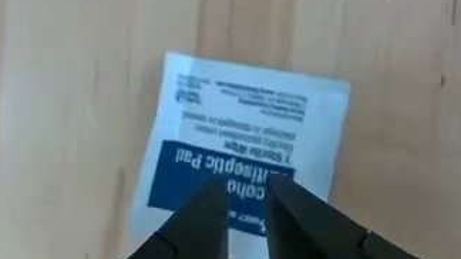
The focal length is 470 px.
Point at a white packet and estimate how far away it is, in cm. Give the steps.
Location: (249, 120)
Edge pixels: (150, 138), (331, 181)
Size in pixels = √((331 - 150)² + (181 - 138)²) = 186 px
Actual size ≈ 4.9 cm
Distance from the camera = focal length × actual size / size in pixels = 470 × 4.9 / 186 = 12.4 cm
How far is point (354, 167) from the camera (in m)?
0.109
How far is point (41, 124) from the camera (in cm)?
13.9
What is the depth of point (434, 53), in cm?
10.3
